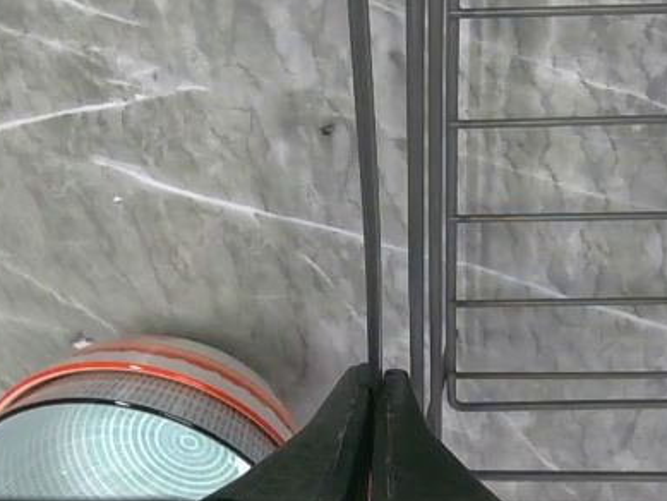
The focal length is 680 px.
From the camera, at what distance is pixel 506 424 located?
27.5 cm

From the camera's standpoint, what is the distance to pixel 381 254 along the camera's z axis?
245 mm

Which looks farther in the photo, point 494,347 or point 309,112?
point 494,347

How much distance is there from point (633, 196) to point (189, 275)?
0.533 ft

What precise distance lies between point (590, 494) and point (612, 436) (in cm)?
3.6

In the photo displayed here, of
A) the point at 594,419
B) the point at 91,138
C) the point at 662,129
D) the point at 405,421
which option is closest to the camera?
the point at 405,421

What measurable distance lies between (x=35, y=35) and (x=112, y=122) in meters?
0.034

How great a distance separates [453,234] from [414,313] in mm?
34

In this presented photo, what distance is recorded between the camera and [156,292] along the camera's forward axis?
10.46 inches

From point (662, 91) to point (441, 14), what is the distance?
0.073 metres

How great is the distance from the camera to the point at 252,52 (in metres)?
0.218

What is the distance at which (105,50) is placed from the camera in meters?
0.225

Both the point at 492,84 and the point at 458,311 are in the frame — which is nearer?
the point at 492,84

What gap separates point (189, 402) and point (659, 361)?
17.7 centimetres

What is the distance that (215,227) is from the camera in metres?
0.249

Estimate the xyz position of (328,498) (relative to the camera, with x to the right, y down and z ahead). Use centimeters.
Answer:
(-0.1, 2.8, 7.6)

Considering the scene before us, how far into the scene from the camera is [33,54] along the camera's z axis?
0.229 m

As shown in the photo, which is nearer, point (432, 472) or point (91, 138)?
point (432, 472)

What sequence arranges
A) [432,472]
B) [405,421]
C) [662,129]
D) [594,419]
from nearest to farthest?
1. [432,472]
2. [405,421]
3. [662,129]
4. [594,419]

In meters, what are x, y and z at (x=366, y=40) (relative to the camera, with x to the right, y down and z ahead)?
(0.010, -0.063, 0.208)

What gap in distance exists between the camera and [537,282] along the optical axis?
0.794ft

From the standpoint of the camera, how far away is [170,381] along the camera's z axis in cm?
20.4

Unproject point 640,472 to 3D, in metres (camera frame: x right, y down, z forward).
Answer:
(0.135, 0.097, 0.278)
